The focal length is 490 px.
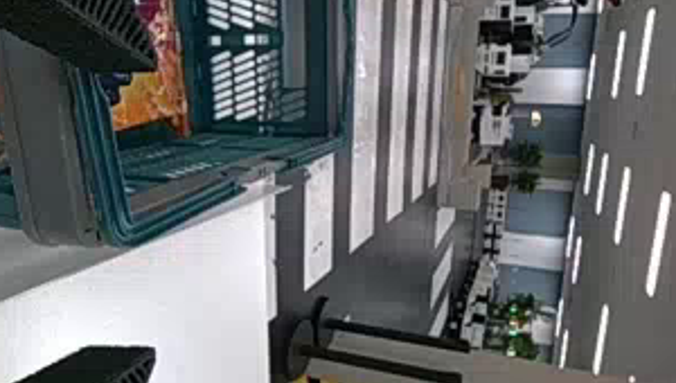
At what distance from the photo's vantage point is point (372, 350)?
3.198 m

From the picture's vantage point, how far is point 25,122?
19.6 cm

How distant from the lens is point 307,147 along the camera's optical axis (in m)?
0.409

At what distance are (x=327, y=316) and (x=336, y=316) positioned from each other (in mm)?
207

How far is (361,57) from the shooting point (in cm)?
320.9

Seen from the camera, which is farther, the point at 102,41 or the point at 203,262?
the point at 203,262

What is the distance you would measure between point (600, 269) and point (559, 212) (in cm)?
522.3

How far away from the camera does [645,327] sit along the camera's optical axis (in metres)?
5.784

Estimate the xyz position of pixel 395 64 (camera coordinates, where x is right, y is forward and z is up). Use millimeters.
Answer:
(472, 4055, 1044)

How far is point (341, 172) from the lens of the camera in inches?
121.08

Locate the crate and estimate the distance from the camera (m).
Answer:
(309, 55), 0.450 m

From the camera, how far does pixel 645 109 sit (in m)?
7.099

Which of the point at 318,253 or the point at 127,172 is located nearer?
the point at 127,172

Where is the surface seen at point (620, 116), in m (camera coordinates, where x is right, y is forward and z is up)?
(5.116, 8.842, 1.365)

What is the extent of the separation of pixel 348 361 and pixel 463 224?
815.0 centimetres

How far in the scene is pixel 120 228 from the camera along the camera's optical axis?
205 mm

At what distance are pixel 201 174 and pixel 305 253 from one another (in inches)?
94.04

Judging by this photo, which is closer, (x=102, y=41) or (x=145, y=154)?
(x=102, y=41)
